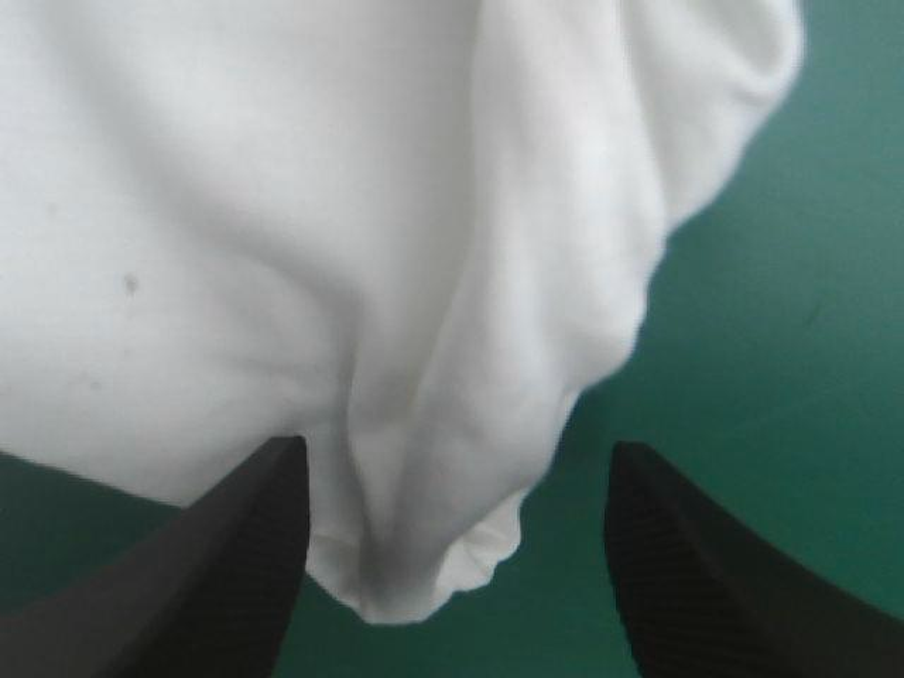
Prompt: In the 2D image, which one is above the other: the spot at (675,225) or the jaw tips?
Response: the spot at (675,225)

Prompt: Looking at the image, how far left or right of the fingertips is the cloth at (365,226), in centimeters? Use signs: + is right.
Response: -1.5

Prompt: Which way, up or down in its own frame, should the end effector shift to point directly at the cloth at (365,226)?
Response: up

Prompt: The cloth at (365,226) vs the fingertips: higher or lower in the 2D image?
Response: higher

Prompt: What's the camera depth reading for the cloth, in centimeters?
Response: 11.2

